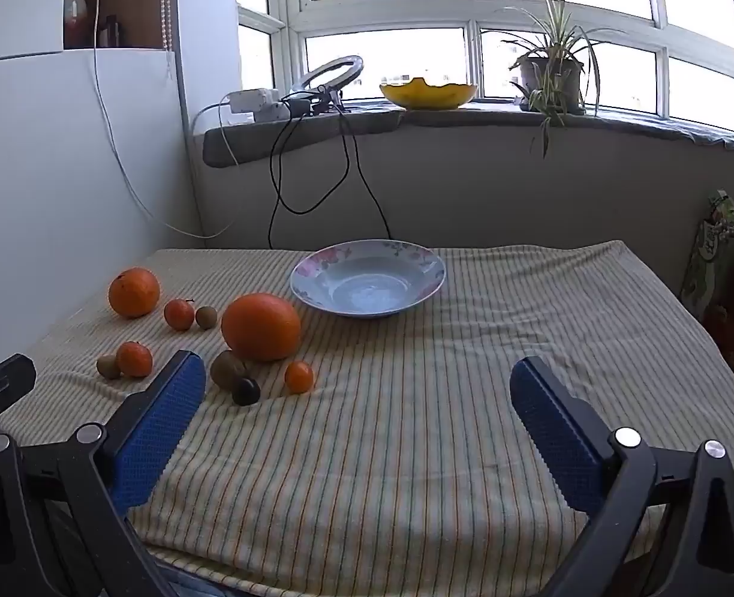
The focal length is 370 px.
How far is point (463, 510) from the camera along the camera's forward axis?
198mm

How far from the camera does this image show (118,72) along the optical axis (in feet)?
1.466

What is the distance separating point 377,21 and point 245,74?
1.790ft

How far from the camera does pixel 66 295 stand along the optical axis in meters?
0.423

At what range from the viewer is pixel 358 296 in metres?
0.429

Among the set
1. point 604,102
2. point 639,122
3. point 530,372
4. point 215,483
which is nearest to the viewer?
point 530,372

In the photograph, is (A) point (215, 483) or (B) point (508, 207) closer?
(A) point (215, 483)

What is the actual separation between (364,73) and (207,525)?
4.843 feet

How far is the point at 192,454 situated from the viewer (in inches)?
9.43

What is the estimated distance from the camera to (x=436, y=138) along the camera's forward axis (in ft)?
2.033

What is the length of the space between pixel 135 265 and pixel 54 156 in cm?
24.9

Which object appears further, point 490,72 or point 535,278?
point 490,72

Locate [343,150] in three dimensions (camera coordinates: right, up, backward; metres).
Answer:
(-0.043, 0.276, -0.652)

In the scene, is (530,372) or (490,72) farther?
(490,72)

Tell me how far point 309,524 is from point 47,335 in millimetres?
468

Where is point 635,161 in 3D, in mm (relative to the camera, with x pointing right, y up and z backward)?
(554, 258, -569)

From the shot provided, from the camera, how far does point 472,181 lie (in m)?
0.651

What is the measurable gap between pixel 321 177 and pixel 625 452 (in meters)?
0.695

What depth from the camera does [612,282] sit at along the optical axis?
398 millimetres

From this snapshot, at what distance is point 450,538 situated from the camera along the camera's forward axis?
0.183 m

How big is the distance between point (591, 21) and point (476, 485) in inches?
65.21

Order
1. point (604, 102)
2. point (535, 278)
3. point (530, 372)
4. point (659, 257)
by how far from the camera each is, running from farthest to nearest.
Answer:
1. point (604, 102)
2. point (659, 257)
3. point (535, 278)
4. point (530, 372)

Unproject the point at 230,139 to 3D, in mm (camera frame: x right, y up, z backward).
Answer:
(-281, 320, -670)
